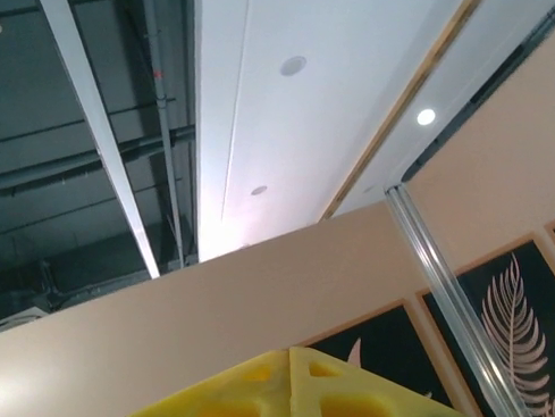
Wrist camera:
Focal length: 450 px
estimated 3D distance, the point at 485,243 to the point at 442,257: 125 millimetres
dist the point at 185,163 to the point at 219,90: 1711 millimetres
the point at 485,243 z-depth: 758 millimetres
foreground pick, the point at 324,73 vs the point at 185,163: the point at 324,73
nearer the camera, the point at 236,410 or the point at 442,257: the point at 236,410
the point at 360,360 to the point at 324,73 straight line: 1955 millimetres
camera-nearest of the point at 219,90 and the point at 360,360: the point at 360,360
